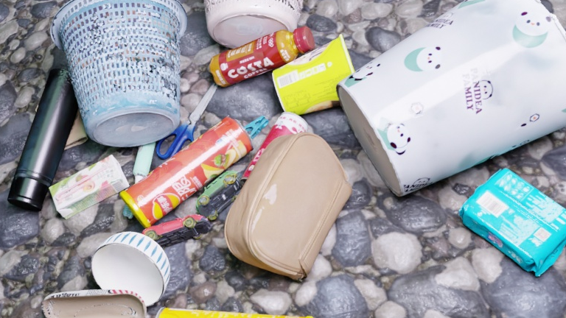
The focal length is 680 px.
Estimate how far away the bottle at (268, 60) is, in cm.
112.0
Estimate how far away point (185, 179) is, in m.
1.024
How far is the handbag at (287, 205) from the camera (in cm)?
96.4
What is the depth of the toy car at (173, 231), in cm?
103.3
